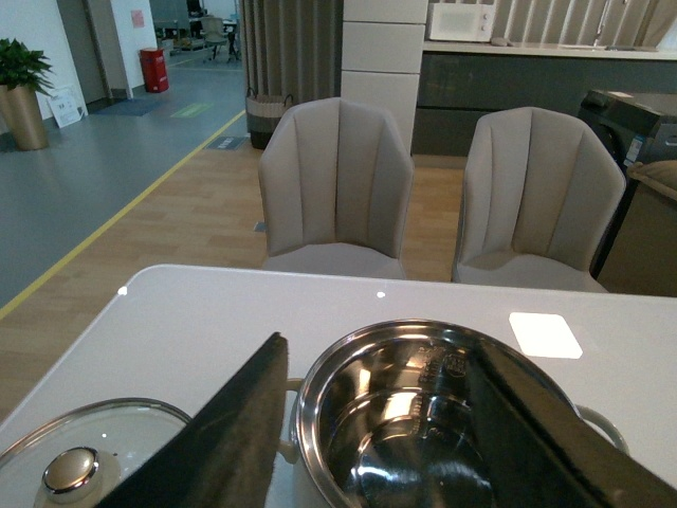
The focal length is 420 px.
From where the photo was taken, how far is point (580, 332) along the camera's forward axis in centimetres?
68.4

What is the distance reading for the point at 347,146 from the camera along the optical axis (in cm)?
138.9

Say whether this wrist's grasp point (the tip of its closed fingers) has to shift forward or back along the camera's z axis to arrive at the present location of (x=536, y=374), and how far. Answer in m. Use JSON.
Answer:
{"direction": "forward", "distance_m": 0.296}

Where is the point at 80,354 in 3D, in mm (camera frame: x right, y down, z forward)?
(-376, 136, 614)

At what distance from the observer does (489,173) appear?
4.288 ft

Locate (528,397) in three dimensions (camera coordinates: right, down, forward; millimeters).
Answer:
(35, 25, 77)

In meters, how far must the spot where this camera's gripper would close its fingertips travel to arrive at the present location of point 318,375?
0.309

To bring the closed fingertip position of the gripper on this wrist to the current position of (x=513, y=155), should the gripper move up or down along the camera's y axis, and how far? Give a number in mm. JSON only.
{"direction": "up", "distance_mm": 353}

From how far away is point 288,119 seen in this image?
1350mm

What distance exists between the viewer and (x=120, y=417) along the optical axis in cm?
50.8

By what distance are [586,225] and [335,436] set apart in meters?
1.254

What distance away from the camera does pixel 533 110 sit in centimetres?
131.7

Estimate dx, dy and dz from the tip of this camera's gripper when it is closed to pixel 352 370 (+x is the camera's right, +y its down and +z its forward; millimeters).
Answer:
(6, 89, 321)

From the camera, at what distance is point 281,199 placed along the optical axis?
1.381 metres

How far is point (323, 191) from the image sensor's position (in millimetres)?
1446

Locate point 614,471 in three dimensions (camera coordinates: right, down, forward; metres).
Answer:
(0.041, 0.031, 0.062)

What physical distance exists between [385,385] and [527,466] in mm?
386

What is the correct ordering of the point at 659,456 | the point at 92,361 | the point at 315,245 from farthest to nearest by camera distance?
the point at 315,245 > the point at 92,361 > the point at 659,456

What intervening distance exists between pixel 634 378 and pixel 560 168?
89.1 centimetres

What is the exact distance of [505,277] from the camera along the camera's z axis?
4.403ft

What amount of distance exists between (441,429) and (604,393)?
290 mm

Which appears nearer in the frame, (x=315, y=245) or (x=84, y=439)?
(x=84, y=439)

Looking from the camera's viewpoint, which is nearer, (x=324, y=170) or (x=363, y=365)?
(x=363, y=365)

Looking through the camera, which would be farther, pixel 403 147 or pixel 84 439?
pixel 403 147

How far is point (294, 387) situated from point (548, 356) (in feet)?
1.426

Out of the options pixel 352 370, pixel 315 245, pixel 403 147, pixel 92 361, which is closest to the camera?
pixel 352 370

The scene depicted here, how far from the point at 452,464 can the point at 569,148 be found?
3.930ft
